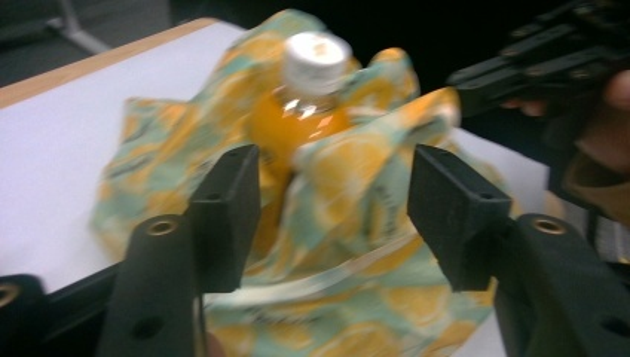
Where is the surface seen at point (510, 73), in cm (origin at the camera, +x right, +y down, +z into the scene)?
(12.2, -6.4, 19.7)

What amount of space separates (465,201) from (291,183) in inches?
4.14

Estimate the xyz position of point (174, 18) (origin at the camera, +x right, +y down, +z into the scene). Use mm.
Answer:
(-555, -637, 1277)

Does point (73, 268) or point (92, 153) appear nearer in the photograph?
point (73, 268)

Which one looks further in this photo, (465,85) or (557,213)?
(557,213)

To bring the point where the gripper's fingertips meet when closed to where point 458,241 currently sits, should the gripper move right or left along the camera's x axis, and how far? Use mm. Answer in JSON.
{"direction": "right", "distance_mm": 25}

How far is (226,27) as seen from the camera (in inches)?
19.55

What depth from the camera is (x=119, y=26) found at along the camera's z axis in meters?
1.608

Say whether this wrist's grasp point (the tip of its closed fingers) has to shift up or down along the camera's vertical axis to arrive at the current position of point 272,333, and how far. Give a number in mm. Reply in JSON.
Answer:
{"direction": "down", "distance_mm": 83}

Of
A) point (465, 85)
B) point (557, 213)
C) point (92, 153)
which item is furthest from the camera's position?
point (557, 213)

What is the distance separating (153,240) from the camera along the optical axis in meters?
0.066

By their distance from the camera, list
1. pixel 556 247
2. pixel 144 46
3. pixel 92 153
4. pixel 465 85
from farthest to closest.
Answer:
1. pixel 144 46
2. pixel 92 153
3. pixel 465 85
4. pixel 556 247

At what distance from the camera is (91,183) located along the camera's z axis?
10.72 inches

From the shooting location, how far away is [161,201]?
194 millimetres

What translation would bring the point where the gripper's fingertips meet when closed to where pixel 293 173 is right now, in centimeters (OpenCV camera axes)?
(-2.1, -0.9, 5.6)

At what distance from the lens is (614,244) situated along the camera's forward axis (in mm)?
1275

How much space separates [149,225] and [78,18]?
205.2 cm

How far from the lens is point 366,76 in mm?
238

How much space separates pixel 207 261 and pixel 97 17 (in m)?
2.060

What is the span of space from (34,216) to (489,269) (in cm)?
30.6

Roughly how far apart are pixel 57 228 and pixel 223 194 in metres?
0.244

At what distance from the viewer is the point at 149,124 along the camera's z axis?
0.949 feet

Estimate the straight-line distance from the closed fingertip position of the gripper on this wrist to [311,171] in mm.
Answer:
47

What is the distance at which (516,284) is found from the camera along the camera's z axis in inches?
2.74

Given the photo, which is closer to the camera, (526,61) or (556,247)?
(556,247)

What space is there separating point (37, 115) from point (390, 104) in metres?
0.334

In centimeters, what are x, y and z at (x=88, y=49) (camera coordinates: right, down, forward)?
(-99.3, -56.5, 140.7)
